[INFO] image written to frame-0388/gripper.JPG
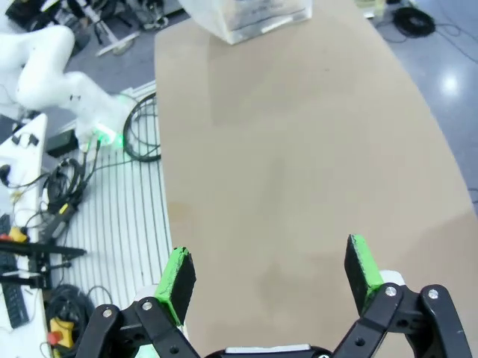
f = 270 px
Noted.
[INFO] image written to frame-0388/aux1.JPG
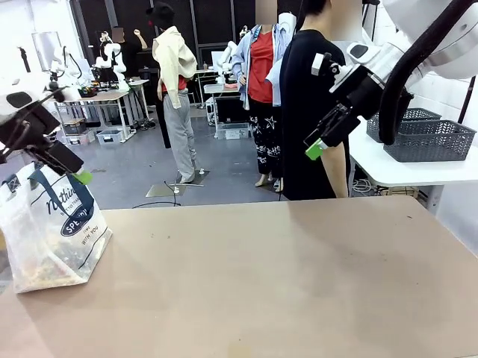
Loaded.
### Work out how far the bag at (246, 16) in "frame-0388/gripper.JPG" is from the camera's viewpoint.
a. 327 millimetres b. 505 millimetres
b.

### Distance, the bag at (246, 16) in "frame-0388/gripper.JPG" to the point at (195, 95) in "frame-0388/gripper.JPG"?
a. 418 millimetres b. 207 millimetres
b.

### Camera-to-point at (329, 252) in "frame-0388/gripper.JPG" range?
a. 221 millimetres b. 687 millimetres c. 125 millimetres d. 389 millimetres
d.

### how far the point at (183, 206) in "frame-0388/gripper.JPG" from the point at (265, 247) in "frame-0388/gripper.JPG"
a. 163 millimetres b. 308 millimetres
a.

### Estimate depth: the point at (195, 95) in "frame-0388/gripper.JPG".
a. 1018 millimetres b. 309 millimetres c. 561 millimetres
c.

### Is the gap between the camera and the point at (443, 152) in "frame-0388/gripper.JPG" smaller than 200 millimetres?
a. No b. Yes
a.

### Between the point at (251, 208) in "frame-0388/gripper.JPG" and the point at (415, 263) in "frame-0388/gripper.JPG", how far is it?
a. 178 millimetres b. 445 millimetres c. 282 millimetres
c.

